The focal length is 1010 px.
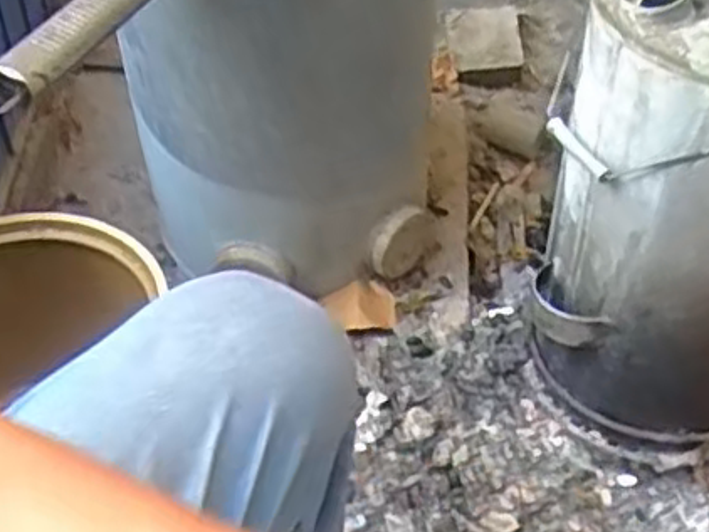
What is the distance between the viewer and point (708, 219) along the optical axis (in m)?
0.711

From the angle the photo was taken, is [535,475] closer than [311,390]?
No

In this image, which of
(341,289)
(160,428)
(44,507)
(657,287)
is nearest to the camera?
(44,507)

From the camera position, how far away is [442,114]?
1.266 metres

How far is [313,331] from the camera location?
18.07 inches

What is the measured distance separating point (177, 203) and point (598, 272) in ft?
1.423

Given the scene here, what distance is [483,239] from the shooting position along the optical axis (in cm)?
115.8

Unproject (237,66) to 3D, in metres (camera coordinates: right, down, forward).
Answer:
(-0.101, -0.172, 0.864)

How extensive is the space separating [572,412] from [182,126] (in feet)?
1.443

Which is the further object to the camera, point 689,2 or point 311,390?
point 689,2

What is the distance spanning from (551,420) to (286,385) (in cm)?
56.6

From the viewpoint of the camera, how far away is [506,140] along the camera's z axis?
128.7 centimetres

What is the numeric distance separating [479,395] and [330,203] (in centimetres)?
23.8

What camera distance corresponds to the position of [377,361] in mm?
1032

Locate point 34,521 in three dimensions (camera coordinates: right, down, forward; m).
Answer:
(-0.089, 0.070, 0.287)

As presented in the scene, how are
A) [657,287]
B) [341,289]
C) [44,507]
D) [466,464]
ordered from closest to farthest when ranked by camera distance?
[44,507]
[657,287]
[466,464]
[341,289]

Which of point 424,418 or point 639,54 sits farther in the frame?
point 424,418

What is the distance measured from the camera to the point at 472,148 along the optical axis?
4.097ft

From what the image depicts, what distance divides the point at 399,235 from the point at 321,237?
0.266 feet

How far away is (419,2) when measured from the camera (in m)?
0.865

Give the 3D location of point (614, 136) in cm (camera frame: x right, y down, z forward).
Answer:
(18.8, -9.4, 72.6)

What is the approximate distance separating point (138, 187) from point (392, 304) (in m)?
0.373

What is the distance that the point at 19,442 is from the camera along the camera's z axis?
300 mm
